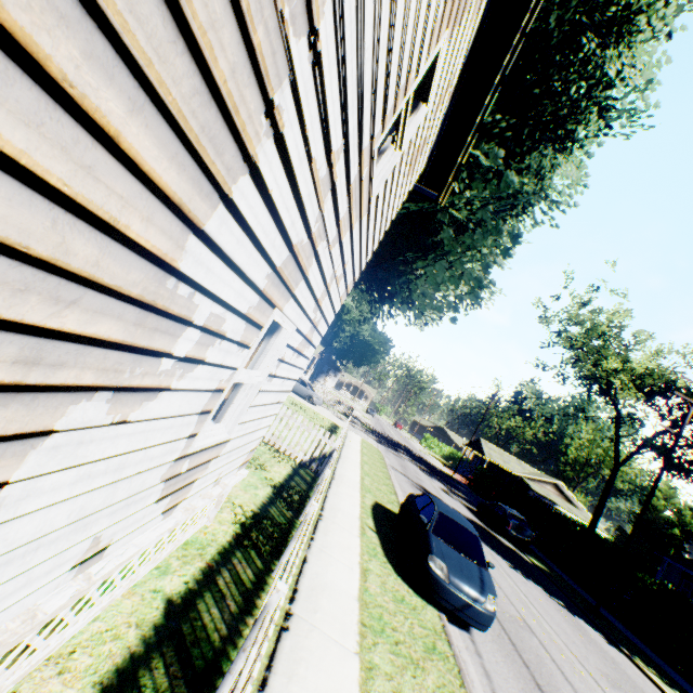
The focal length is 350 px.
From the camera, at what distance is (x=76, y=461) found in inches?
72.3

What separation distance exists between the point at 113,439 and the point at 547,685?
9.95m

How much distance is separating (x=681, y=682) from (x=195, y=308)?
68.3 ft

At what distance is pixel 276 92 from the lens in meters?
1.75

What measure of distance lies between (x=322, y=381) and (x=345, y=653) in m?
64.4

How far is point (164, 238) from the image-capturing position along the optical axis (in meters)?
1.58

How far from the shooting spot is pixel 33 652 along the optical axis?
9.60ft

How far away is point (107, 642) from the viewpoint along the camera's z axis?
3320mm

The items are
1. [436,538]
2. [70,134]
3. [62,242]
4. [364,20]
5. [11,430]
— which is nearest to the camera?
[70,134]

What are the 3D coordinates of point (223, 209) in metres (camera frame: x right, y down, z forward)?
(-0.66, -0.73, 1.86)

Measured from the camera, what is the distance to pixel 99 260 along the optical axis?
1331 mm

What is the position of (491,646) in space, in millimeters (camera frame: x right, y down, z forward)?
(3103, 6450, 7438)

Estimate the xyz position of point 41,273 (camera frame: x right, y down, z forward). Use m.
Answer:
(-1.02, -0.24, 1.16)

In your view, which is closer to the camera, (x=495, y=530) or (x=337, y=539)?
(x=337, y=539)

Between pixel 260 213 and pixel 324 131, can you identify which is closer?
pixel 260 213

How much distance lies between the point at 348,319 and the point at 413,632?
164 feet

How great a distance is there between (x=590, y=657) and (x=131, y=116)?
50.6 ft

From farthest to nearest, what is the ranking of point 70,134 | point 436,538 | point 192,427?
point 436,538, point 192,427, point 70,134

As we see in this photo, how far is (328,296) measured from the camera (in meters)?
5.15

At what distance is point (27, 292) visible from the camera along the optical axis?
115cm

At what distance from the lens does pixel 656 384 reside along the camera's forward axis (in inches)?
1034

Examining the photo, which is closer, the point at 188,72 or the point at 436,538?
the point at 188,72

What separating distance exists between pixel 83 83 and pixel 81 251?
0.53m
